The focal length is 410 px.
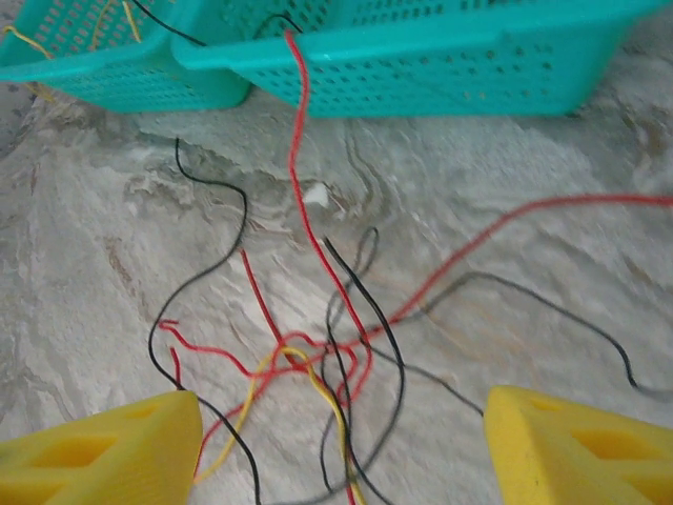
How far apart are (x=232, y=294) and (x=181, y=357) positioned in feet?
0.197

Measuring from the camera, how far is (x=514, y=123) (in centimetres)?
24.8

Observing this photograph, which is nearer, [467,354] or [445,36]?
[445,36]

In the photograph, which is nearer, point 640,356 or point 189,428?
point 189,428

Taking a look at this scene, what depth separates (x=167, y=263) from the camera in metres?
0.339

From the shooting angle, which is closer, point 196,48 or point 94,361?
point 196,48

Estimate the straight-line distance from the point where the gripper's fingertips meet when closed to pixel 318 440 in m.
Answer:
0.158

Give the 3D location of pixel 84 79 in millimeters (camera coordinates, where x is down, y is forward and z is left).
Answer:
(-149, 348, 217)

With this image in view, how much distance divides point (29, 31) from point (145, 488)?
0.496 meters

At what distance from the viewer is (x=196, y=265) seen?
324 millimetres

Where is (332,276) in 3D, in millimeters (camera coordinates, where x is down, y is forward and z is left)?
(15, 265, 3)

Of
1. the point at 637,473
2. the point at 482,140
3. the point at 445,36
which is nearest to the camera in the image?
the point at 637,473

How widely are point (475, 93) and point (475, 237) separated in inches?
3.13

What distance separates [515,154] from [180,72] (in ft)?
0.809

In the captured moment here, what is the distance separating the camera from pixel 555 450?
0.065m

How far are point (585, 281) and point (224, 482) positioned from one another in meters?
0.235

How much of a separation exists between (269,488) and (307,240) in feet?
0.507

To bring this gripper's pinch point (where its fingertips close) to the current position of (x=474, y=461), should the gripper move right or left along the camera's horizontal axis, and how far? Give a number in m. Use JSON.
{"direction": "right", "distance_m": 0.065}

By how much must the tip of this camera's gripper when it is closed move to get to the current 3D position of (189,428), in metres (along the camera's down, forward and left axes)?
(0.003, -0.005, 0.033)

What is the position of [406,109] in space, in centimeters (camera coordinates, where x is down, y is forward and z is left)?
(-9.4, 26.8, -4.5)

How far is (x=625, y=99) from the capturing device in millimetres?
225

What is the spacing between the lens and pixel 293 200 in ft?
0.996

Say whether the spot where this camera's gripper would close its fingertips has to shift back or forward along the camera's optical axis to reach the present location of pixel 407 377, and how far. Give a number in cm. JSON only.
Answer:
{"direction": "forward", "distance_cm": 13.1}

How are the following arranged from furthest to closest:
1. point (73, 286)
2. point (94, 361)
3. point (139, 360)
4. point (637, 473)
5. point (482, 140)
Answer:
point (73, 286), point (94, 361), point (139, 360), point (482, 140), point (637, 473)

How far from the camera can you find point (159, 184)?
1.251ft

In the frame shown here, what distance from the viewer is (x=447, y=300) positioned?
230 millimetres

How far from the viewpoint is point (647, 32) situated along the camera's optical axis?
23.2cm
